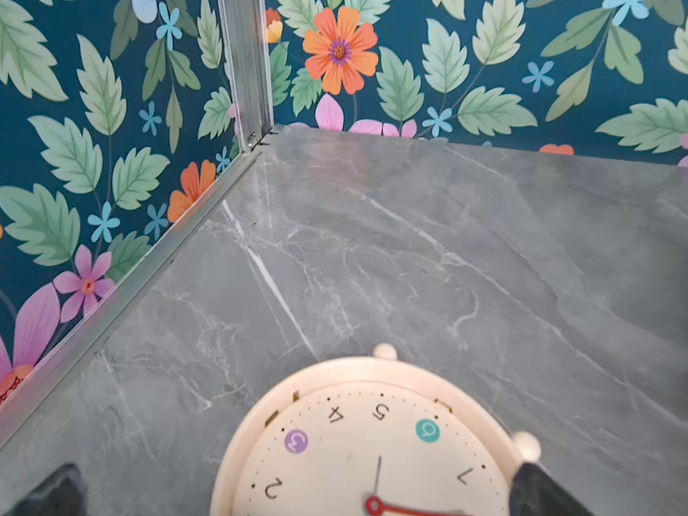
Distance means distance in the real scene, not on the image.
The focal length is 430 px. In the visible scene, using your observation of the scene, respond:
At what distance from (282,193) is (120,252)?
0.509ft

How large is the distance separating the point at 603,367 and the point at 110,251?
371mm

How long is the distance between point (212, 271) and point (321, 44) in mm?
301

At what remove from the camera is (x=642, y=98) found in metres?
0.43

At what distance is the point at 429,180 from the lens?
16.00 inches

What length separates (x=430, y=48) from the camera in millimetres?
455

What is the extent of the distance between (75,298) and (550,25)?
483 mm

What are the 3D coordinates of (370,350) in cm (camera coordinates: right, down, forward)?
(1.4, 5.1, 26.1)

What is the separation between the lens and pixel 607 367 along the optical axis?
0.26 meters

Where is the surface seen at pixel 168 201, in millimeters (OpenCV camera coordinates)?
(-184, -55, 428)

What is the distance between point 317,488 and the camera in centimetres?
17.4

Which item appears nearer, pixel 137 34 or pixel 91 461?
pixel 91 461

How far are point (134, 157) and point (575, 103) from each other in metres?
0.43

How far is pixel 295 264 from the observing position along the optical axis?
31.8cm

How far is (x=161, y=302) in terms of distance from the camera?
0.29 meters

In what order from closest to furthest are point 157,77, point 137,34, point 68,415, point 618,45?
1. point 68,415
2. point 137,34
3. point 157,77
4. point 618,45

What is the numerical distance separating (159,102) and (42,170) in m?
0.14

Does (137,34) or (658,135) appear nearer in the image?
(137,34)

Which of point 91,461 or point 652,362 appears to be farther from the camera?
point 652,362

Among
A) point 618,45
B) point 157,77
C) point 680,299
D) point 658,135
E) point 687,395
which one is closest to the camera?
point 687,395

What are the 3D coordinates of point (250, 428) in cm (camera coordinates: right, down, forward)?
(-4.0, 6.7, 18.0)

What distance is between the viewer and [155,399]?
0.762 ft

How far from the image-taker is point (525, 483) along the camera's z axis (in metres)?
0.09
